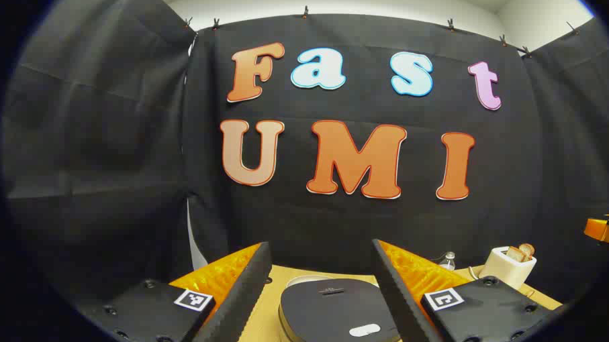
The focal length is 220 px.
> Need depth of the spot at [241, 242] from the camera. In millimetres, please. Digits only.
1020
> How far back from the lens is the spot at [456, 63]? In millimetres, please. Digits only.
673
> Along the viewing direction, how far away is the spot at [201, 159]? In millimetres, please. Digits only.
992
